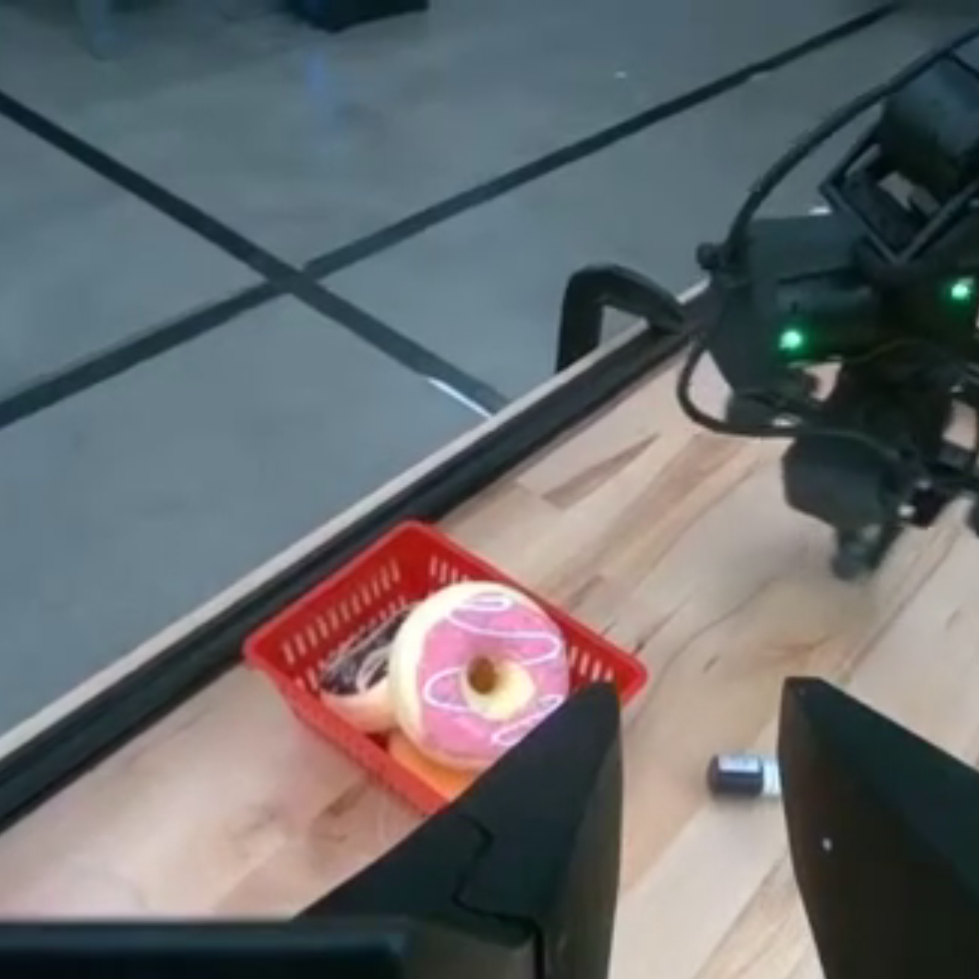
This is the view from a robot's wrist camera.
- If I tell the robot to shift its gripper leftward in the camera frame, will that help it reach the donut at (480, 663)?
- yes
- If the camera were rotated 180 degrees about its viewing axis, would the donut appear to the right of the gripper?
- yes
